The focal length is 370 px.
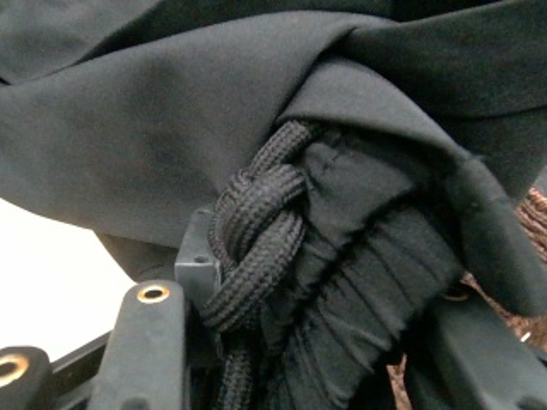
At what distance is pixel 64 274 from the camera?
1.028ft

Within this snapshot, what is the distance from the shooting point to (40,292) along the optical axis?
0.298m

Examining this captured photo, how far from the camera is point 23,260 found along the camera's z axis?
0.312 m

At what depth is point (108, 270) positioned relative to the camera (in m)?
0.325

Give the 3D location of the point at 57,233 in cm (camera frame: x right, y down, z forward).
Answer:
(-20.5, 2.7, 33.6)

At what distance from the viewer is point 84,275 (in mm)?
317

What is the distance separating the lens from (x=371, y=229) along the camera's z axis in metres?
0.067

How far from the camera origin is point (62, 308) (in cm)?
29.5

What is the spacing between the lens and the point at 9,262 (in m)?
0.308

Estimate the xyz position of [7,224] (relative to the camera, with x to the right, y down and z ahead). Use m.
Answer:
(-0.251, 0.019, 0.330)
